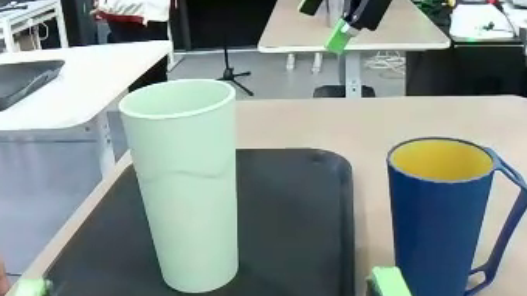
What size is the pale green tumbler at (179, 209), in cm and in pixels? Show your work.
Real size ~ 17.2 cm
Edge pixels: (177, 81), (181, 291)
Size in pixels = sqrt((181 - 177)**2 + (291 - 81)**2) = 210 px
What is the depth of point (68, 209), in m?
2.492
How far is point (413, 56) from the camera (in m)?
1.986
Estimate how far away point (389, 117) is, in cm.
77.6
